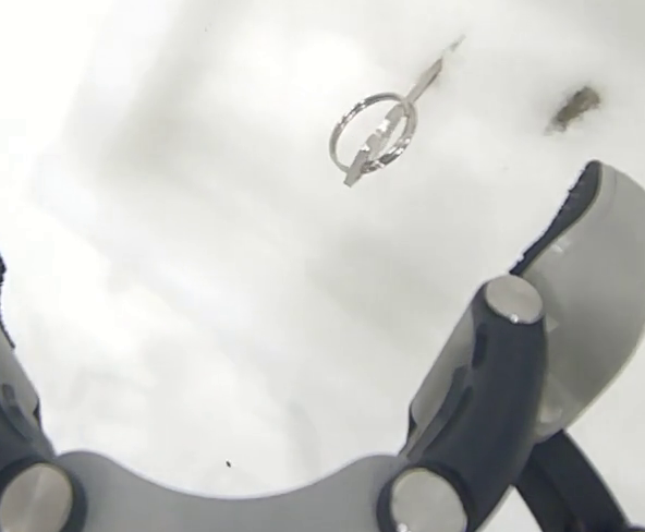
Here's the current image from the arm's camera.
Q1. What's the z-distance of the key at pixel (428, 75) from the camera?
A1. In camera coordinates, the key at pixel (428, 75) has a depth of 15.8 cm.

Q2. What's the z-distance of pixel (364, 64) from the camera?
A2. In camera coordinates, pixel (364, 64) has a depth of 16.2 cm.

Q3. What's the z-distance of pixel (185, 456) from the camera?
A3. In camera coordinates, pixel (185, 456) has a depth of 26.1 cm.

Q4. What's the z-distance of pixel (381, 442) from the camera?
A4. In camera coordinates, pixel (381, 442) has a depth of 22.5 cm.

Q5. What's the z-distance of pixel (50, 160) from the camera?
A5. In camera coordinates, pixel (50, 160) has a depth of 21.2 cm.

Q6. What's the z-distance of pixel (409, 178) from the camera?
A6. In camera coordinates, pixel (409, 178) has a depth of 17.2 cm.

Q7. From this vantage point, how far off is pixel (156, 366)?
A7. Relative to the camera, pixel (156, 366) sits at a depth of 24.3 cm.

